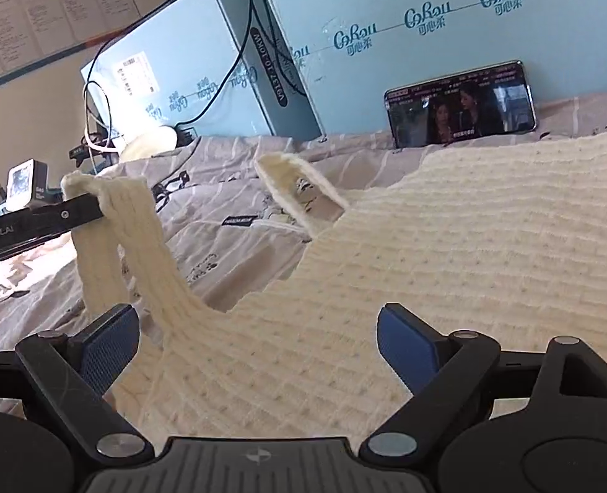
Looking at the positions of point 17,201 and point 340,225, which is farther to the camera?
point 17,201

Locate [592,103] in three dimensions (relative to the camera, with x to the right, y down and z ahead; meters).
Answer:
(0.304, -0.137, 0.394)

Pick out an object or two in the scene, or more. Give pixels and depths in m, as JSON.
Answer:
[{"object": "cream knit vest", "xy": [488, 259], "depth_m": 0.248}, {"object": "phone", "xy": [461, 111], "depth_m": 0.457}]

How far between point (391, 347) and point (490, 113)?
39.6 centimetres

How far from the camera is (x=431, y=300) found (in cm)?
24.2

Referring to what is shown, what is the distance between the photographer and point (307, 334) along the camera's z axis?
25.7cm

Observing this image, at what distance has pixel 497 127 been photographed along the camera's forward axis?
1.450 ft

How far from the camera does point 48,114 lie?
199.6 cm

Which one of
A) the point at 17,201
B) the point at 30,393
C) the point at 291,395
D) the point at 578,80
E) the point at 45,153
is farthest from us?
the point at 45,153

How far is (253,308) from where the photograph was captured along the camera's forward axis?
30.0 cm

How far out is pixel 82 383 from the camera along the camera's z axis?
7.0cm

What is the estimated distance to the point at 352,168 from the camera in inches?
19.08

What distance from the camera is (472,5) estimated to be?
40.7 cm

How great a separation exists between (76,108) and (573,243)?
7.902 ft

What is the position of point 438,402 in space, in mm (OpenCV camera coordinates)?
(22, 25, 70)

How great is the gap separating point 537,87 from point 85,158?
0.97m

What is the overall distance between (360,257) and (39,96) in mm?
2251

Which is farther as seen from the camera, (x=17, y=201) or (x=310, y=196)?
(x=17, y=201)
